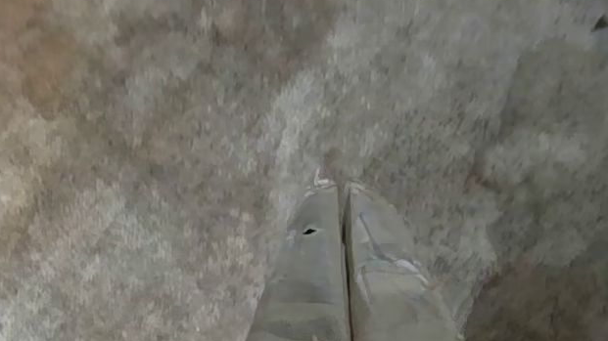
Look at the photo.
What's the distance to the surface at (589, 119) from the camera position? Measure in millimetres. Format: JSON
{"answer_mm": 543}

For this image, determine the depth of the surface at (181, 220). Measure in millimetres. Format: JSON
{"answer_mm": 539}

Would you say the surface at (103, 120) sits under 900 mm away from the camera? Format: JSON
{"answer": true}

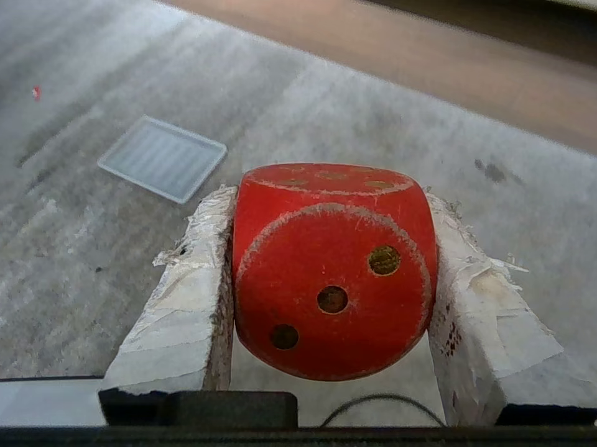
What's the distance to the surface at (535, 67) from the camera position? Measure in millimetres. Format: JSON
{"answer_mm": 1071}

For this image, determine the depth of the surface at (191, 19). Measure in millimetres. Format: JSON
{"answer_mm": 1293}

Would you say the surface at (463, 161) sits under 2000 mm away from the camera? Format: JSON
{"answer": true}

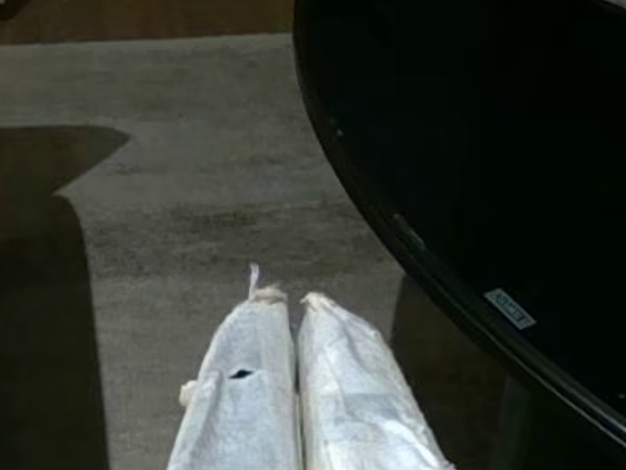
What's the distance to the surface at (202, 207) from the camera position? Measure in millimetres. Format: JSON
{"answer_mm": 1207}

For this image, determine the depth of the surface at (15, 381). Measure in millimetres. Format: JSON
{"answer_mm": 969}

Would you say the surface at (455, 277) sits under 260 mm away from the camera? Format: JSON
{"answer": false}

